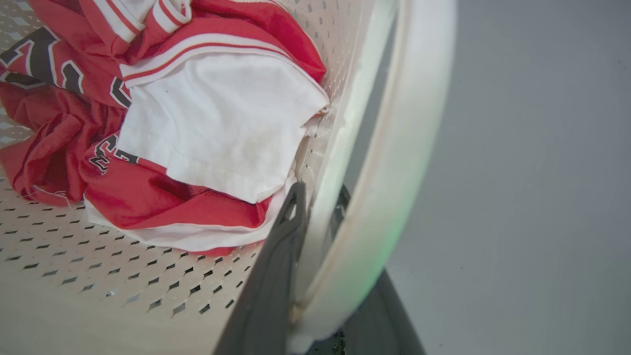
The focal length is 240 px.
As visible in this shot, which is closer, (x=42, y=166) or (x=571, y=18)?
(x=42, y=166)

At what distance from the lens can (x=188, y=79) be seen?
182mm

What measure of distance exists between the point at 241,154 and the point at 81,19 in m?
0.165

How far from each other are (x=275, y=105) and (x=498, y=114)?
366mm

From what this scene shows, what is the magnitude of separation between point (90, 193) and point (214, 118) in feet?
0.389

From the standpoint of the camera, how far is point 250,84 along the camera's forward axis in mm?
188

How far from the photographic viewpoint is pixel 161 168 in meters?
0.190

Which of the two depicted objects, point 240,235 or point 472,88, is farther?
point 472,88

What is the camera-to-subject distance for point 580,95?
367 millimetres

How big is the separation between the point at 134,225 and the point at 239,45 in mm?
155

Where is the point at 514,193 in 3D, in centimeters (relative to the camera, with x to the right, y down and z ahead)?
(30.3, 2.9, 36.1)

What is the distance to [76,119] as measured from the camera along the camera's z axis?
0.199 m

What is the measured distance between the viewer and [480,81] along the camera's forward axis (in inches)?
14.68

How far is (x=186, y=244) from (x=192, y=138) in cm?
8.1

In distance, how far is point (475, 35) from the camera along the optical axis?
372mm

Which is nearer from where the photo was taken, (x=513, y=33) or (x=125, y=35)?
(x=125, y=35)

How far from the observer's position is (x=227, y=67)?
18.2 cm

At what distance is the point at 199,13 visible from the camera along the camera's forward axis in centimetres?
19.2

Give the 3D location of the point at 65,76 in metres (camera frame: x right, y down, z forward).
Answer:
(-0.208, -0.082, 0.195)

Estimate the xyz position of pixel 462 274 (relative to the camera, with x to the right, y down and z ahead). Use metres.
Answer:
(0.188, 0.128, 0.306)

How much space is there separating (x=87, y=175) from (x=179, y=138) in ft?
0.272
